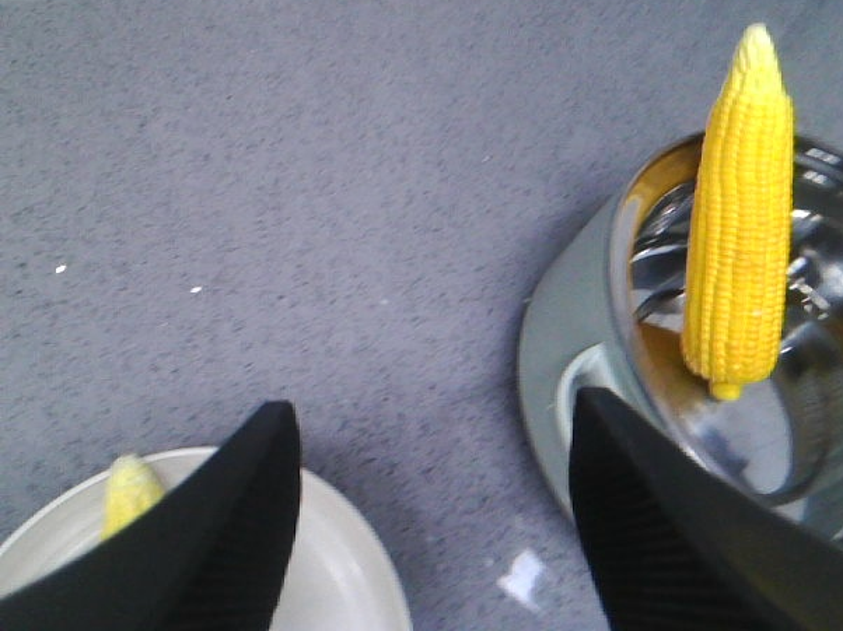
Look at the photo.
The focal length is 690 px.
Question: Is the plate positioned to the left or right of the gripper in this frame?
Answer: left

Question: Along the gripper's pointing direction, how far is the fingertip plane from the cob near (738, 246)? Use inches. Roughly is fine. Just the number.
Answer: 8

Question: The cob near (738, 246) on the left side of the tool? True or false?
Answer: false

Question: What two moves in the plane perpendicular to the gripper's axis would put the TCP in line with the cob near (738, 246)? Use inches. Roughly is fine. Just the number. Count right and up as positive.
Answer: (6, -2)

